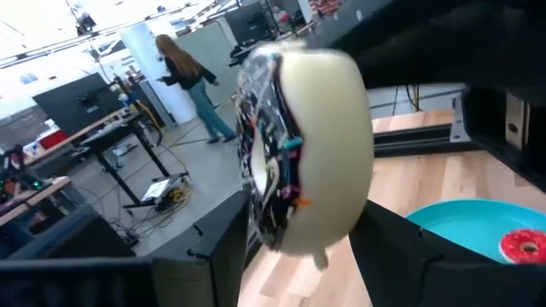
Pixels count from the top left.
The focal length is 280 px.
**Moving forward 0.2 m along where it's aimed, does the hand stay short of the small red donut at column 522, row 245? Return a boolean.**
False

**Compute the depth of the teal plate at column 452, row 230 in camera coordinates. (Unit: metres)**
0.356

**Relative to the claw's center line in the wrist camera, how far up or down is the teal plate at column 452, row 230 (metres)? Count up as positive.**
-0.158

**How much should the hand move in the plane perpendicular to the gripper's axis to point right at the small red donut at column 522, row 245 (metres)? Use signs: + is right and up.**
[0.253, -0.134]

**Looking at the image, how far left or right of the fingertips is the teal plate at column 452, row 230 (metres)? Positive means right.**
0.220

